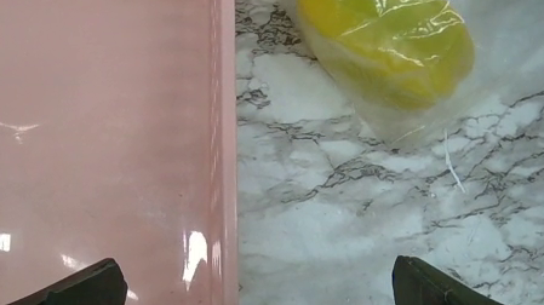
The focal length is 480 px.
If a curtain were drawn across the photo starting from the right edge, would the pink slotted plastic basket at [62, 98] be hidden before the centre is? -> No.
In normalised coordinates running from -1 at the left edge to +1 at the right edge, is the pink slotted plastic basket at [62, 98]'s horizontal coordinate positive or negative? -> Negative.
